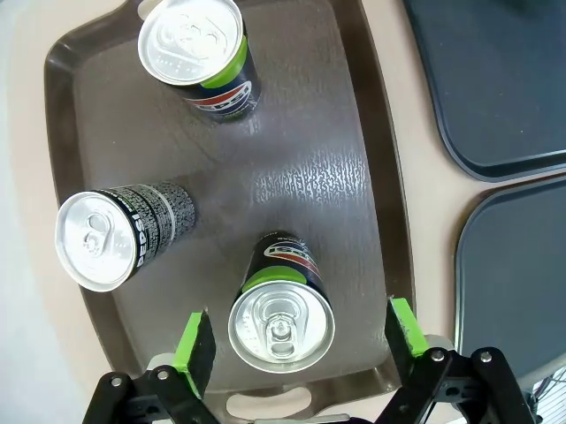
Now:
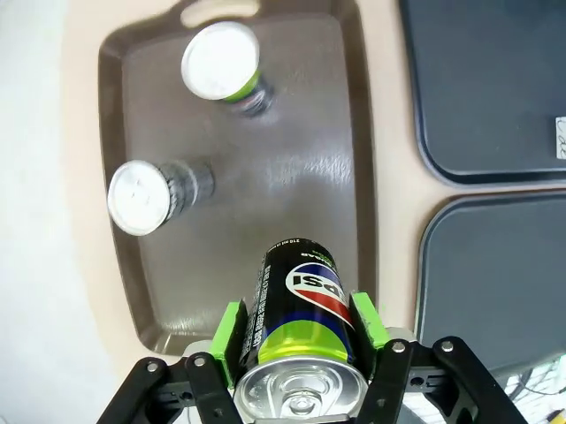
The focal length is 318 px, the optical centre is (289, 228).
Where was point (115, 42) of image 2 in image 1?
[63, 52]
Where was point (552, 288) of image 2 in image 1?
out of view
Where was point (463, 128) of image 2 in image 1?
[485, 112]
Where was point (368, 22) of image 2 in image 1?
out of view
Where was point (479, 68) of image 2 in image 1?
[490, 44]
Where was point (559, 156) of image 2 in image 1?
out of view
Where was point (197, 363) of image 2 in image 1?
on the gripper
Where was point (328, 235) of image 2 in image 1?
[347, 259]
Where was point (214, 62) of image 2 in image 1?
[183, 35]
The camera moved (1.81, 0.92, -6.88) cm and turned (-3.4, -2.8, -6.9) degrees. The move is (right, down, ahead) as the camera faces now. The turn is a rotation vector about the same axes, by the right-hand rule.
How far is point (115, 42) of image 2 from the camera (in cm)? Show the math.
Same point in image 1: (63, 52)
Lens distortion: too large to triangulate
Depth by eye ~ 27.5 cm
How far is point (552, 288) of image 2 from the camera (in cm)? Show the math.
Same point in image 1: out of view, so can't triangulate
Depth by eye ~ 33.5 cm
